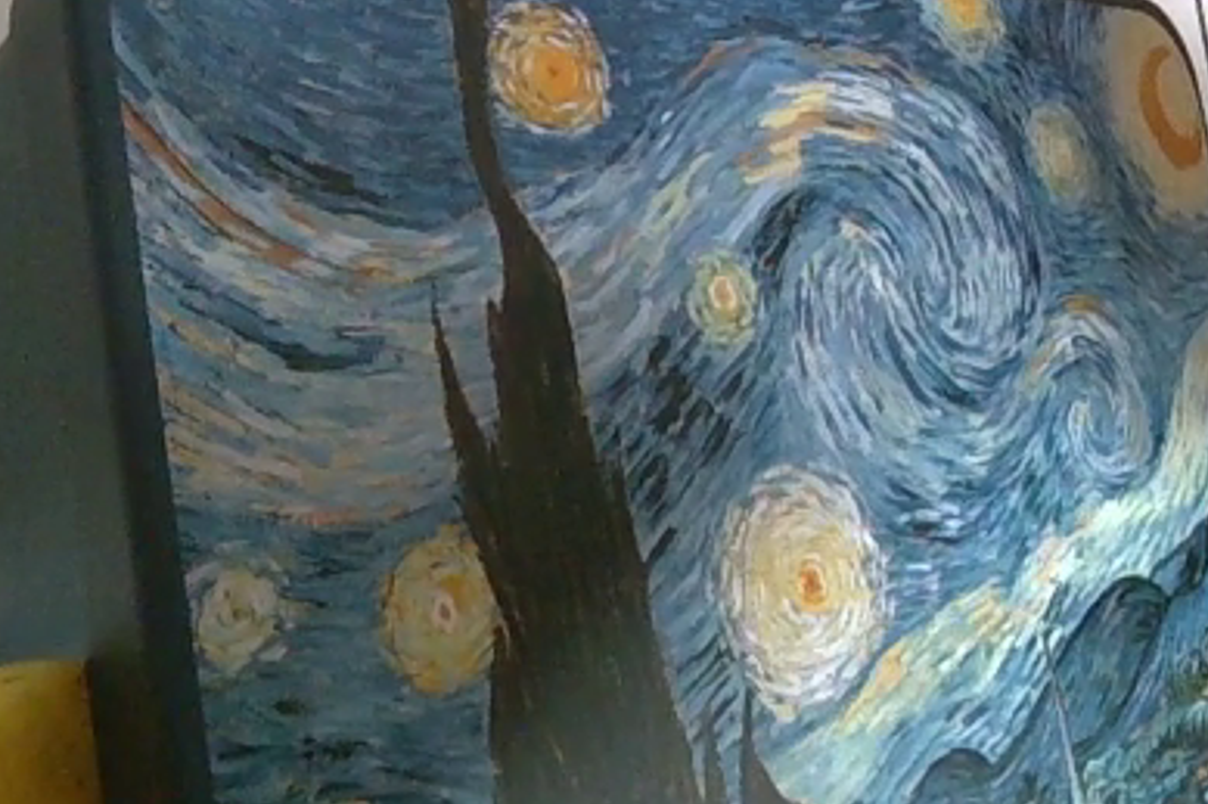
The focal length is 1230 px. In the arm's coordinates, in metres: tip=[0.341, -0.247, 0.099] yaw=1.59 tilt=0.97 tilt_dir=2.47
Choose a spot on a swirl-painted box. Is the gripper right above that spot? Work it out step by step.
Swirl-painted box: at (597, 392)
Spot straight below the gripper: (599, 718)
Error right in the picture ≈ -0.001 m
Error up in the picture ≈ 0.027 m
Picture right, in the arm's axes = (cos(yaw), sin(yaw)) = (cos(1.59), sin(1.59)) = (-0.019, 1.000)
Picture up, in the arm's axes = (-sin(yaw), cos(yaw)) = (-1.000, -0.019)
Move = error right · picture right + error up · picture up = -0.001 · (-0.019, 1.000) + 0.027 · (-1.000, -0.019) = (-0.027, -0.002) m
New position = tip + move = (0.341, -0.247) + (-0.027, -0.002) = (0.314, -0.249) m
Distance to move = √((-0.027)² + (-0.002)²) = 0.027 m
Lined up (within 0.02 m)? 0.027 ≥ 0.02, so no
